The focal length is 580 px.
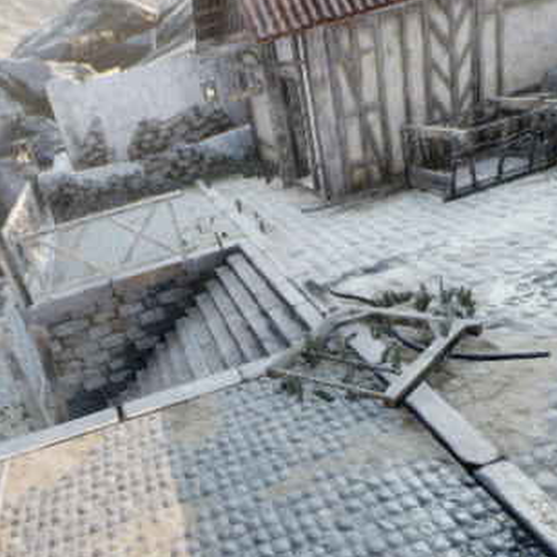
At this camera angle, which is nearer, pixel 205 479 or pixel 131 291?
pixel 205 479

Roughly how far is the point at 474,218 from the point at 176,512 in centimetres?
669

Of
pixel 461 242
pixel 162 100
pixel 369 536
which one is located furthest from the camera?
pixel 162 100

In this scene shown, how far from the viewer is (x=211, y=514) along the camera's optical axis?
173 inches

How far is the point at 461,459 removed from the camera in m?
4.40

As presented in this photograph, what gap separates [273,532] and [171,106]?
46.6ft

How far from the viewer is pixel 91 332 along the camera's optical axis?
34.4 feet

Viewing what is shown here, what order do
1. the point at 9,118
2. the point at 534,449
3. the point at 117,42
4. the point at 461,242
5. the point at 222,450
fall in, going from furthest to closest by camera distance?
the point at 117,42 > the point at 9,118 > the point at 461,242 > the point at 222,450 > the point at 534,449

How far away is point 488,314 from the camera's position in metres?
6.51

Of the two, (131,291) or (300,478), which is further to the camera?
(131,291)

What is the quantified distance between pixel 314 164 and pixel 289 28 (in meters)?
2.50

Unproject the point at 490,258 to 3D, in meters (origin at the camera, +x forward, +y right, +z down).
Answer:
(7.86, 2.67, -0.17)

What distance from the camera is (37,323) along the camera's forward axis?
10025 millimetres

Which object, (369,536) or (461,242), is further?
(461,242)

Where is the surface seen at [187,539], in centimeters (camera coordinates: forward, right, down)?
(418, -71, 203)

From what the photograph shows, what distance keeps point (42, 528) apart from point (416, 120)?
9.72m

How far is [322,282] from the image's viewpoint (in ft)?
27.2

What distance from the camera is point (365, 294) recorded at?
762 cm

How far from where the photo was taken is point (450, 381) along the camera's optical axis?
5.47 m

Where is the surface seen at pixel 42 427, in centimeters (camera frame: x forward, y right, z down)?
(1103, -478, 301)

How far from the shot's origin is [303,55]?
1107 centimetres

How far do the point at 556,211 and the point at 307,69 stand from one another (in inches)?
191

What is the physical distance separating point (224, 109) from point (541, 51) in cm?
781
